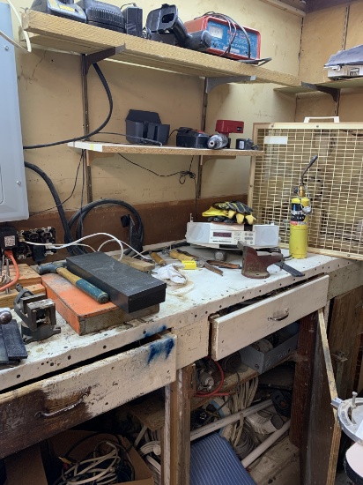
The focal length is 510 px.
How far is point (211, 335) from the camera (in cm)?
233.9
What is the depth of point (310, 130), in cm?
301.2
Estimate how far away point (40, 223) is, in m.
2.655
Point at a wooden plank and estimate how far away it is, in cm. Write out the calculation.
Position in the image: (142, 49)
Endpoints: (23, 23), (298, 84)
Size in the image = √((298 − 23)² + (84 − 23)²) = 282 px
Actual size ≈ 135.0 cm
Depth = focal length × actual size / size in the image = 510 × 135.0 / 282 = 244.1 cm
